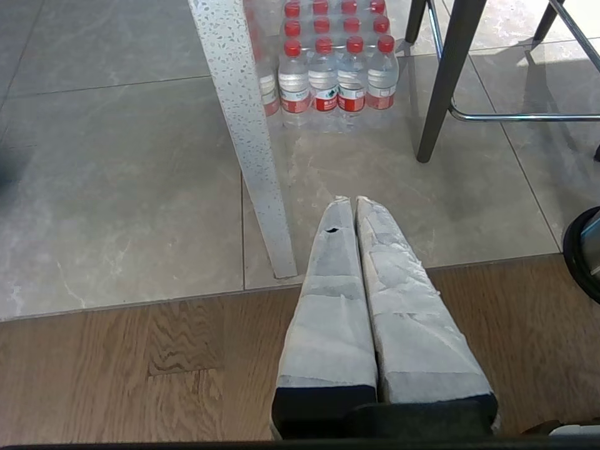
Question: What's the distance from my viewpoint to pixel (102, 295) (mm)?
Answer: 770 millimetres

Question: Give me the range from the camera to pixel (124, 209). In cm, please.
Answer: 87.0 centimetres

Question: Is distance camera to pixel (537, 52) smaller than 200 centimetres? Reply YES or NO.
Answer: YES

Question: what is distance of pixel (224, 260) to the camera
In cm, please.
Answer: 79.1 centimetres

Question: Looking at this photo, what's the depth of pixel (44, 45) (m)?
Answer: 1.188 metres

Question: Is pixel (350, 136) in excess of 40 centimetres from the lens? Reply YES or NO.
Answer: YES

